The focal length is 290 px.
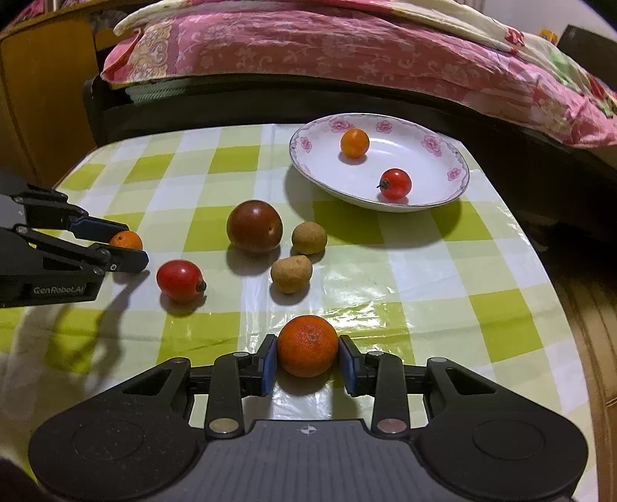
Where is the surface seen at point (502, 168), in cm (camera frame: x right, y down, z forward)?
(32.2, -17.4, 37.9)

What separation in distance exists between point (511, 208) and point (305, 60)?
1.440ft

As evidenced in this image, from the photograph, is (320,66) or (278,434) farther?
(320,66)

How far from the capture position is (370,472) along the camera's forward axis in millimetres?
43

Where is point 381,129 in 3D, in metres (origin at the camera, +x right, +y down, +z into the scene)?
(0.088, -0.178, 0.318)

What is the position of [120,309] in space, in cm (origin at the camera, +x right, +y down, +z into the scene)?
(-14.8, 2.9, 18.5)

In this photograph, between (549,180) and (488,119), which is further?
(549,180)

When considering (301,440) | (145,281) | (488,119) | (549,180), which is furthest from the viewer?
(549,180)

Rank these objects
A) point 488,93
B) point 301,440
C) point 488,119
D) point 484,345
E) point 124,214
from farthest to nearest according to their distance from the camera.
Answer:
point 488,119 > point 488,93 > point 124,214 > point 484,345 > point 301,440

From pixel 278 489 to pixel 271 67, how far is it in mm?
415

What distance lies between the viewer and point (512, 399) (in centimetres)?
5.7

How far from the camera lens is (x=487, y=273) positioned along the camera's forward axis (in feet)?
0.687

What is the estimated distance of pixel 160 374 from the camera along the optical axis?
78 mm

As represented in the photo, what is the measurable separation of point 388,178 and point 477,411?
0.219m

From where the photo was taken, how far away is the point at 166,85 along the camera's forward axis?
1.085ft

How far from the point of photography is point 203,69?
0.310 metres

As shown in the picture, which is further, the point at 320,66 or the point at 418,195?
the point at 320,66

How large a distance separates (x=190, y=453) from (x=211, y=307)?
0.156 m

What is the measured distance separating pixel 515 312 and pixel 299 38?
1.287 ft

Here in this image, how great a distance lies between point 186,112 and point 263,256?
296 mm

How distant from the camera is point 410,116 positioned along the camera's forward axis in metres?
0.340

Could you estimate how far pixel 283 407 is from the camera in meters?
0.152

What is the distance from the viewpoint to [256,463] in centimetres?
4.5
